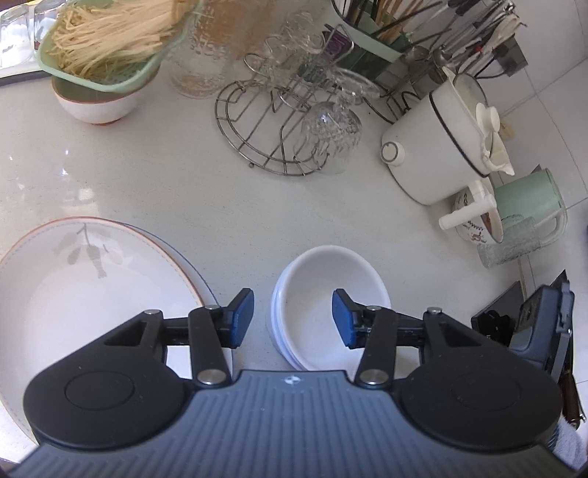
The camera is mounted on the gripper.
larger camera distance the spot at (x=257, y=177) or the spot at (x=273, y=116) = spot at (x=273, y=116)
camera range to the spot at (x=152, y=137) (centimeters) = 25.4
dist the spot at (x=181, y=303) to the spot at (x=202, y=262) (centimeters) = 5.6
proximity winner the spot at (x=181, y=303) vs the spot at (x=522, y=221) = spot at (x=181, y=303)
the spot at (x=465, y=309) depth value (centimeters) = 43.1
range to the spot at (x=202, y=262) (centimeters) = 23.9
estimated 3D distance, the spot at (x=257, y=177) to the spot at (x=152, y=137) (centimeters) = 12.6
